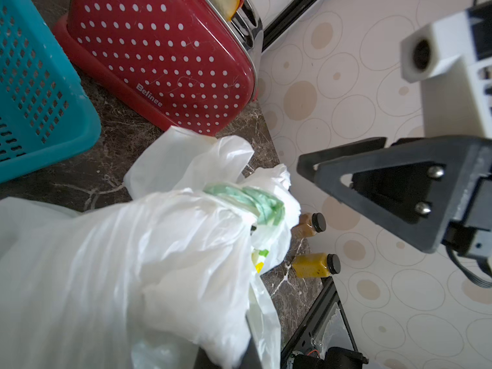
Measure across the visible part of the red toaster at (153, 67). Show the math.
Actual size ≈ 25.7 cm
Opposite edges: (80, 67), (257, 67)
Size in pixels = 257 − 80 = 177 px
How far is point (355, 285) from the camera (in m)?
0.66
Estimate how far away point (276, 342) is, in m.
0.12
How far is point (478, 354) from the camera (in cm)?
50.9
